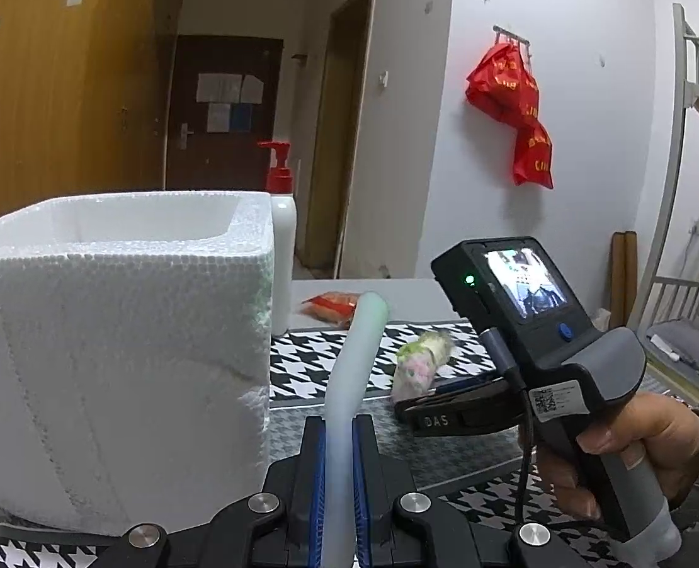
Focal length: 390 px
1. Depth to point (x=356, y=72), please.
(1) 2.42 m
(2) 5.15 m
1
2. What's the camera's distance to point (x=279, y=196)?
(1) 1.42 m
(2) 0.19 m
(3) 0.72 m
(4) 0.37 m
4
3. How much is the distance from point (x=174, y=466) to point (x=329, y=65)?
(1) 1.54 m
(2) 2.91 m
2
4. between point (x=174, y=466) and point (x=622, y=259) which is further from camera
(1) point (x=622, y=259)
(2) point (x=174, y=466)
1
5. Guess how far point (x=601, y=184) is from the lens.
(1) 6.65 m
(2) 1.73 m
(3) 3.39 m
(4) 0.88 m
2
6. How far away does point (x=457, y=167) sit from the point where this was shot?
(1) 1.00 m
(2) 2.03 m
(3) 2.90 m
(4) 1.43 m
4
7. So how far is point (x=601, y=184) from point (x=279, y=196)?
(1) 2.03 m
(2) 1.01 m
1
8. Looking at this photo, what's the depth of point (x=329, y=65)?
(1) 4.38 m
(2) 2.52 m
2
